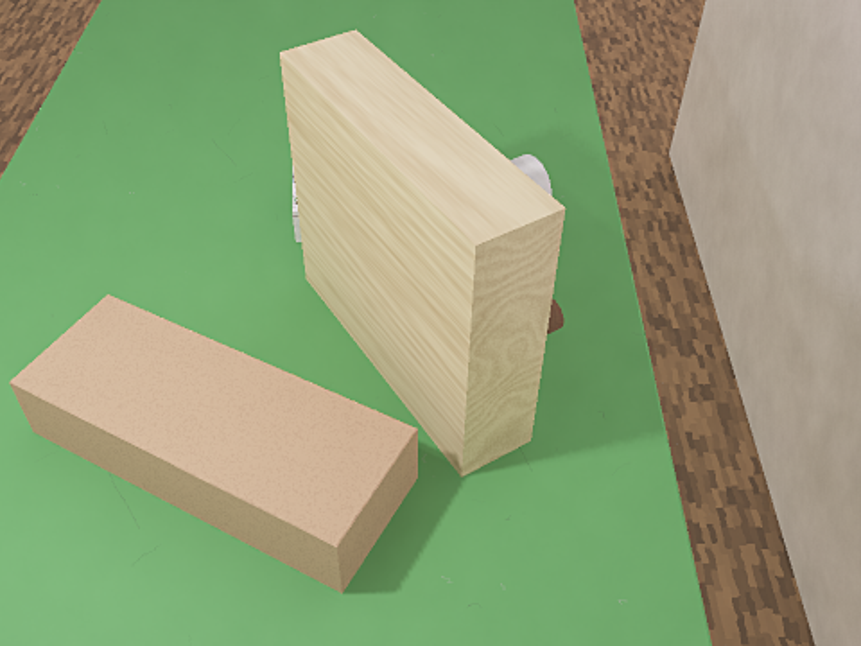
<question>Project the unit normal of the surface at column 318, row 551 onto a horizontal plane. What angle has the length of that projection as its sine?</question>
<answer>Approximately 90 deg</answer>
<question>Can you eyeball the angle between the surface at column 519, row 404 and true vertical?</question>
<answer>Approximately 0 deg</answer>
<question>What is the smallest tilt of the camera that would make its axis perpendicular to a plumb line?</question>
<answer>Approximately 46 deg</answer>
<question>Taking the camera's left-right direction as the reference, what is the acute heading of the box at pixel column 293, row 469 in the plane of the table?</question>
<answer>Approximately 28 deg</answer>
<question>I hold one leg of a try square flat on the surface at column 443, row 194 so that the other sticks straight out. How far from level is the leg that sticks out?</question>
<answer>Approximately 90 deg</answer>
